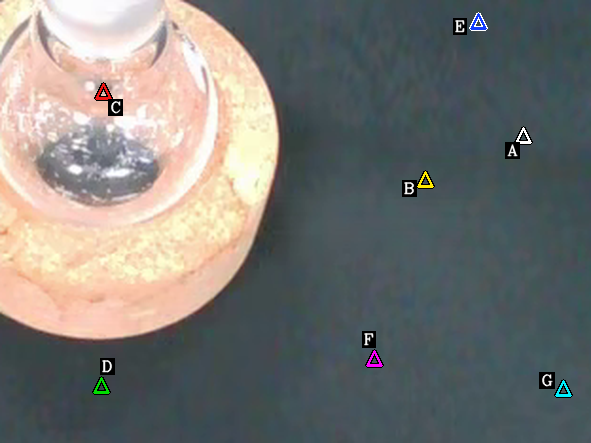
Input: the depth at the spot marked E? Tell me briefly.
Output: Maybe 31.7 centimeters.
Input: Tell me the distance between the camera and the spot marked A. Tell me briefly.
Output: 30.2 centimeters from the camera.
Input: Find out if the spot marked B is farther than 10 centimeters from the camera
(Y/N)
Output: Y
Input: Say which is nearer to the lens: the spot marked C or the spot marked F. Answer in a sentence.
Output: The spot marked C is closer to the camera.
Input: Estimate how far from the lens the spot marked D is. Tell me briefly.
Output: Depth: 25.1 centimeters.
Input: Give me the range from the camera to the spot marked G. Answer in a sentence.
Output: I'd estimate 27.2 centimeters.
